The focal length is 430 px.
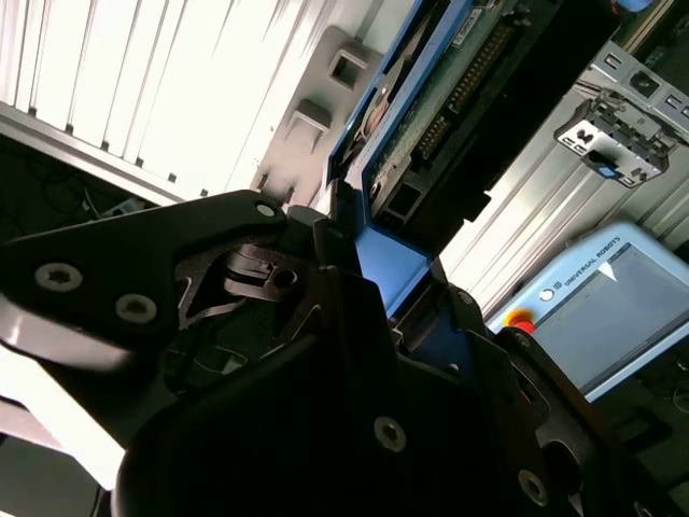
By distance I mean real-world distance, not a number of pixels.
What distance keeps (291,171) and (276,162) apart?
20 millimetres

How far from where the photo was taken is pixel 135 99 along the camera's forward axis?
0.452 m

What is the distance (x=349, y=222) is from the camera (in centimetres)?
13.8

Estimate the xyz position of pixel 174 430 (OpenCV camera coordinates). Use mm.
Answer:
(-24, 25, 60)

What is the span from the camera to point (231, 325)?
1650 millimetres

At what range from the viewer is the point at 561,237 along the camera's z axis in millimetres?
529

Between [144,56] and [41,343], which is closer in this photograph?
[41,343]

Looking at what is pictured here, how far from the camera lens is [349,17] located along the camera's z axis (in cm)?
40.8

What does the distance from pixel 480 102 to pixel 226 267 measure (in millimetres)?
81

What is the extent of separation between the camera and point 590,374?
23.73 inches

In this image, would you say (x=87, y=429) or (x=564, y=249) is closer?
(x=87, y=429)

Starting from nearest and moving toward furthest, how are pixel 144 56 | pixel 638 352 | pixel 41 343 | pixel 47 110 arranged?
pixel 41 343
pixel 144 56
pixel 47 110
pixel 638 352

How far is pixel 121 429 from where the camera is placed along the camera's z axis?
6.3 centimetres

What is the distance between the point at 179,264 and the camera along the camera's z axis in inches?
3.31

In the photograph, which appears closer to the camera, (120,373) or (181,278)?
(120,373)

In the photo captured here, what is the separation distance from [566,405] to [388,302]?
0.194 feet

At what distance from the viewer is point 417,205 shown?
13.0 centimetres

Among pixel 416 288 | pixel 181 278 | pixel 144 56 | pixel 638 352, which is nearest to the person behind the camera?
pixel 181 278

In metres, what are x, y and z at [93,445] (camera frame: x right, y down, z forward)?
(-0.039, 0.029, 0.065)

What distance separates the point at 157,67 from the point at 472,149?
421 mm

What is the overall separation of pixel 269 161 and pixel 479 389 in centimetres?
42.5

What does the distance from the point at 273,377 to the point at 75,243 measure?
0.138ft

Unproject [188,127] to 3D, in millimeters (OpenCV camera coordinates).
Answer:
(-170, -142, 466)
